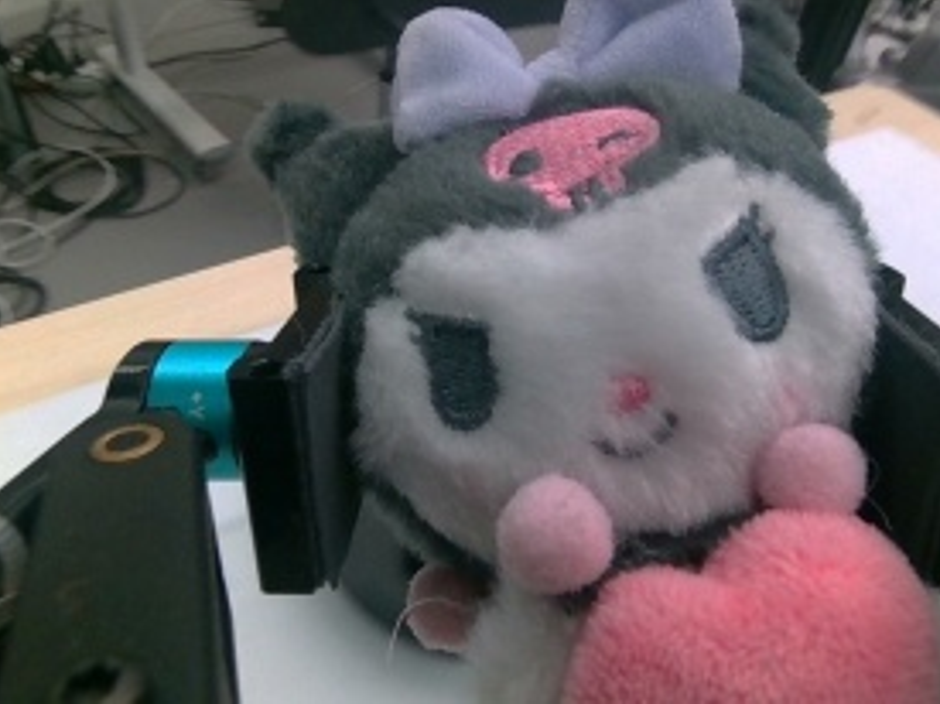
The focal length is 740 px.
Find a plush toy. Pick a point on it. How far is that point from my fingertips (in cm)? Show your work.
Where the fingertips would meet: at (586, 343), depth ≈ 11.4 cm
Plush toy: at (586, 234), depth ≈ 7.7 cm
Ahead = object depth − fingertip depth = 7.7 − 11.4 = -3.7 cm
Right of the fingertips ≈ -0.3 cm
Down from the fingertips ≈ -1.4 cm
Total distance = √(ahead² + right² + down²) = √((-3.7)² + (-0.3)² + (-1.4)²) = 4.0 cm
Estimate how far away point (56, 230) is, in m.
1.30
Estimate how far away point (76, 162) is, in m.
1.45
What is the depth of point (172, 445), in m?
0.07
